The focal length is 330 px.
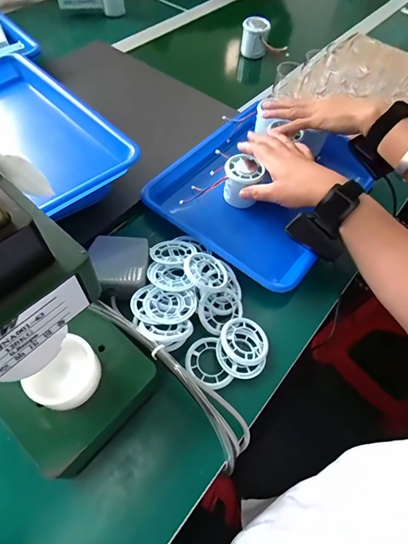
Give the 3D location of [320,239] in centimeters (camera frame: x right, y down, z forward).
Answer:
(14.0, -3.9, 39.8)

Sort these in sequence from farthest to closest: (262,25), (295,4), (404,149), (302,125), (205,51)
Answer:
(295,4), (205,51), (262,25), (302,125), (404,149)

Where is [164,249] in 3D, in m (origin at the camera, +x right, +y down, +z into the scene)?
(-0.051, -0.029, 0.425)

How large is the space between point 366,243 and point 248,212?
7.19 inches

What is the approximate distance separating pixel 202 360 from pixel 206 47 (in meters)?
1.12

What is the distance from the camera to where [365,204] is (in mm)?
373

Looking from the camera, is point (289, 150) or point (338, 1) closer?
point (289, 150)

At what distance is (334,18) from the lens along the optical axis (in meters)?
1.18

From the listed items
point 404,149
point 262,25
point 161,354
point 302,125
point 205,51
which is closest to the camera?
point 161,354

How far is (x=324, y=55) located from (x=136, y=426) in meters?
0.76

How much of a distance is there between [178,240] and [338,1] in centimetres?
122.0

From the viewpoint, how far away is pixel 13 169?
197 mm

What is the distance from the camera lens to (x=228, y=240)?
52.2cm

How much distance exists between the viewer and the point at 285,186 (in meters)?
0.41

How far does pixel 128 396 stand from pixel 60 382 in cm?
6.2

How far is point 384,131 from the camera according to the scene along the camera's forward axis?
0.44m

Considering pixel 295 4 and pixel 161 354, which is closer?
pixel 161 354

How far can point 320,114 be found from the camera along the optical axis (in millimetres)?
471

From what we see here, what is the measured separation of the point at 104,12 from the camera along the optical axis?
2.679ft

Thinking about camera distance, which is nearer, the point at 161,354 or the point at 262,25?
the point at 161,354

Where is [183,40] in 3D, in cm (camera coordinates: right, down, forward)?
(-6.4, -72.9, 103.7)

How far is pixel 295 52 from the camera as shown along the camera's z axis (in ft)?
4.59

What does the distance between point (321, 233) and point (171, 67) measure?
3.135 feet
